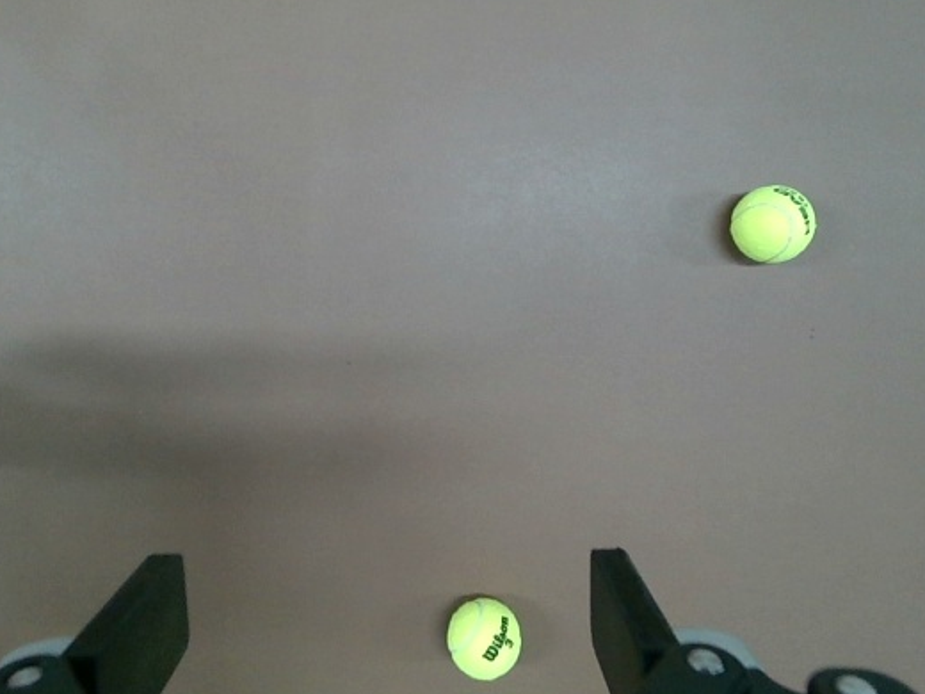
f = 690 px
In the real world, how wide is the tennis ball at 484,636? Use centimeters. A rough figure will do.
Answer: 7 cm, roughly.
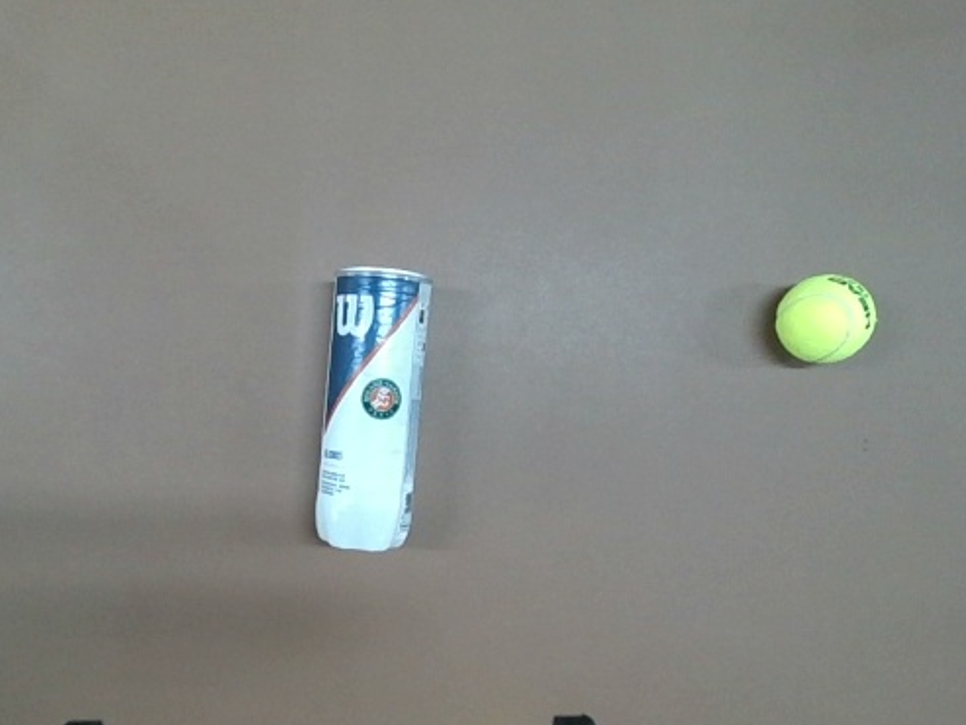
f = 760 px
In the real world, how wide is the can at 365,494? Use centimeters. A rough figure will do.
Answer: 7 cm, roughly.
